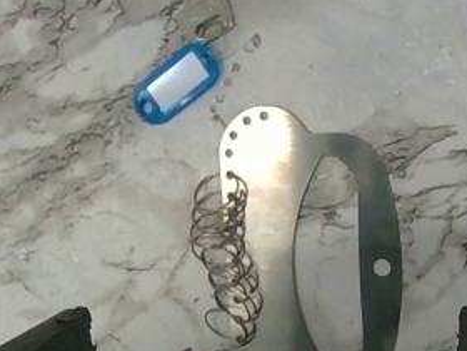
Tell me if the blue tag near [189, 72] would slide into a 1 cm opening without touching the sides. nope
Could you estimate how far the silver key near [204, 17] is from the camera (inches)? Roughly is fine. The depth is 12 in.
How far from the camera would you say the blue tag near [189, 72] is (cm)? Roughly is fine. About 31 cm.
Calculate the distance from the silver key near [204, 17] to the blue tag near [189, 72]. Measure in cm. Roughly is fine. Close to 3 cm.
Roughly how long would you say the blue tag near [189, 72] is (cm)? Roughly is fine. Roughly 5 cm at its longest.
